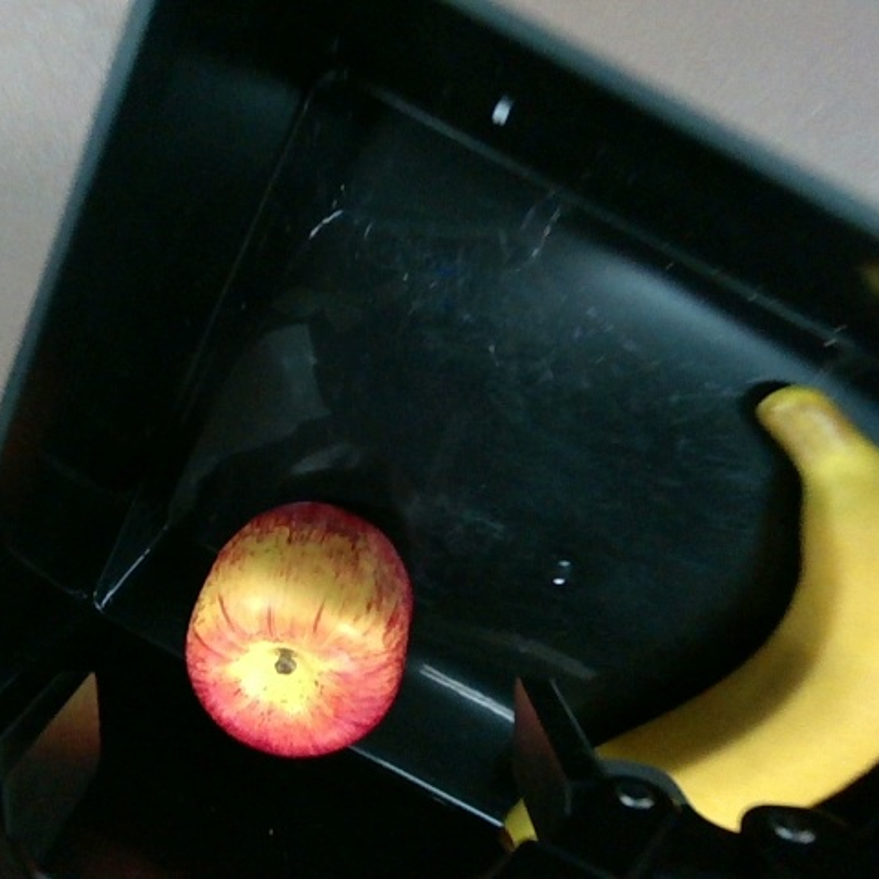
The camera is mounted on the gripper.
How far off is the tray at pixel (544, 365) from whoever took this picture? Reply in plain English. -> Along the camera's viewing axis, the tray at pixel (544, 365) is 23.2 cm out.
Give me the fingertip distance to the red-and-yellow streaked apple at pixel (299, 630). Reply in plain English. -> The gap between the jaw tips and the red-and-yellow streaked apple at pixel (299, 630) is about 3.6 cm.
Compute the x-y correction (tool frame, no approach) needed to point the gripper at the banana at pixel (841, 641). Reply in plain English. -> The horizontal and vertical correction to target the banana at pixel (841, 641) is 15.5 cm to the right and 0.1 cm up.
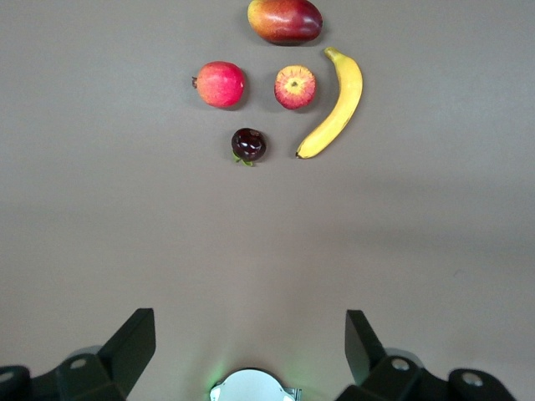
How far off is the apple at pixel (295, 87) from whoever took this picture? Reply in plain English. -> Along the camera's viewing axis, the apple at pixel (295, 87) is 51.5 cm out.
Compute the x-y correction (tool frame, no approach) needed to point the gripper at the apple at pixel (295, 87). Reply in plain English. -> The horizontal and vertical correction to target the apple at pixel (295, 87) is 5.0 cm to the right and 21.7 cm up.
